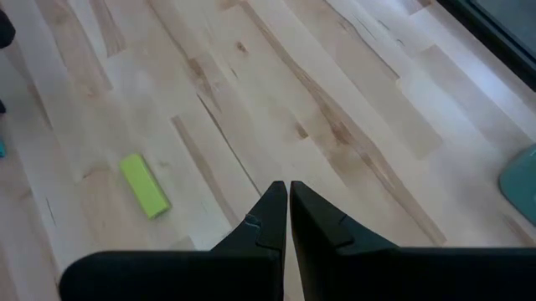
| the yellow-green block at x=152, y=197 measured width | 2.6 cm |
